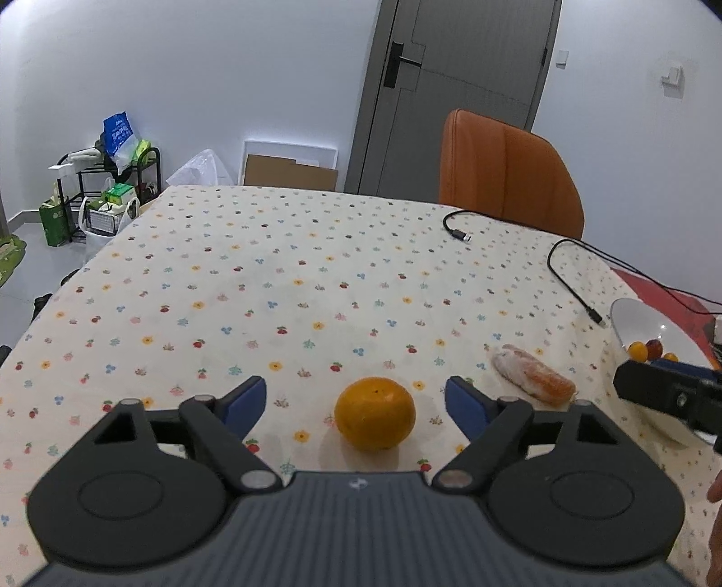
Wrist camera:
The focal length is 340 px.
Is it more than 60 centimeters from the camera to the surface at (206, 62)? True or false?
True
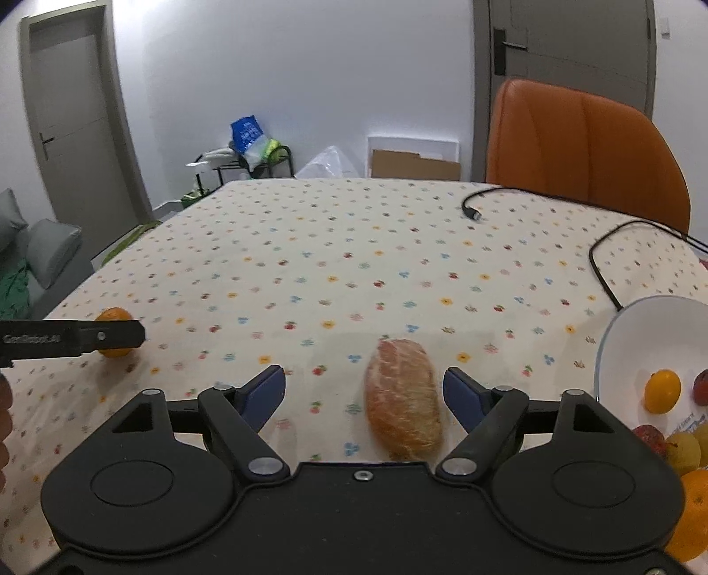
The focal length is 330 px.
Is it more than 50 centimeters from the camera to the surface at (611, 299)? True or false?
False
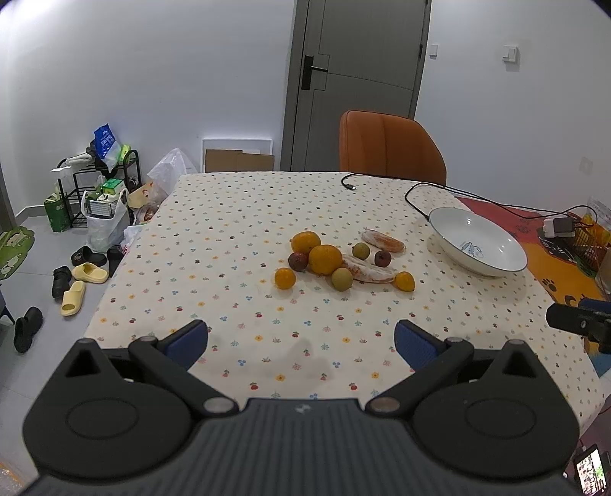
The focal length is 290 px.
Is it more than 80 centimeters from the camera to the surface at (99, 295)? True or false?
True
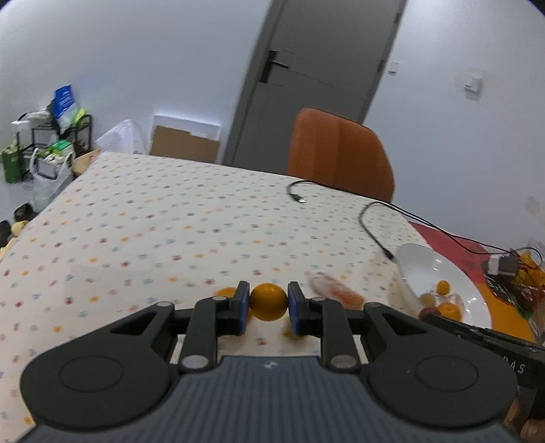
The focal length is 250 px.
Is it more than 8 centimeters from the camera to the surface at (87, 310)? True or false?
True
